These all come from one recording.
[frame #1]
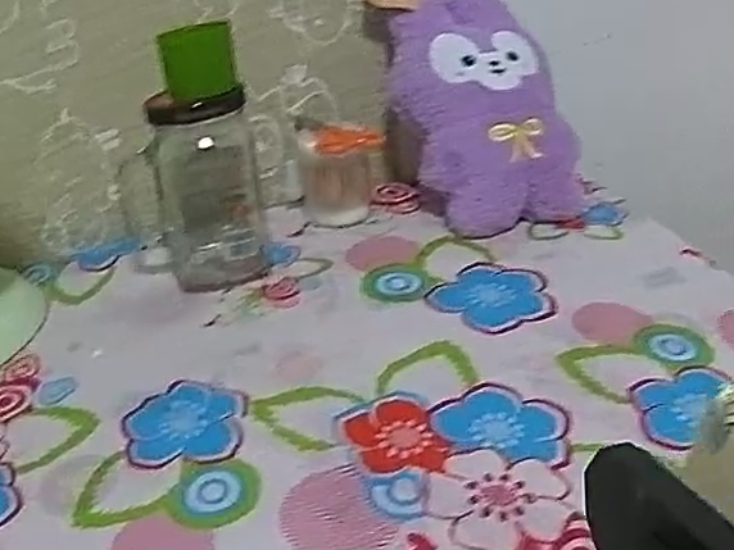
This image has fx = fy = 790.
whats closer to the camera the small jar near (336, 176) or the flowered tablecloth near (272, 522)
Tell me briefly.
Looks like the flowered tablecloth.
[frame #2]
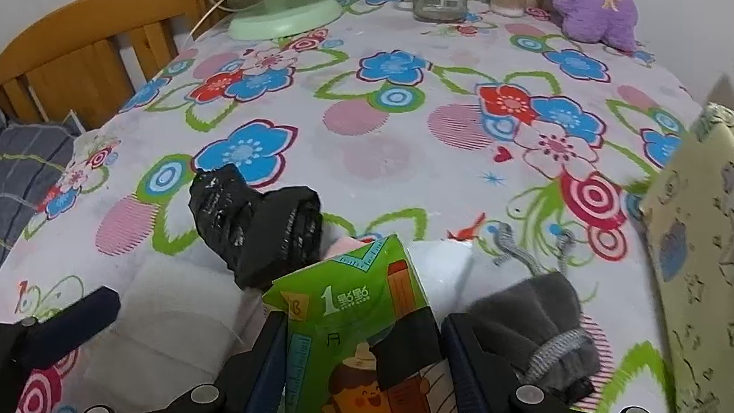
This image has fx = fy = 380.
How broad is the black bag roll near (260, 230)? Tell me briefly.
0.047 m or so.
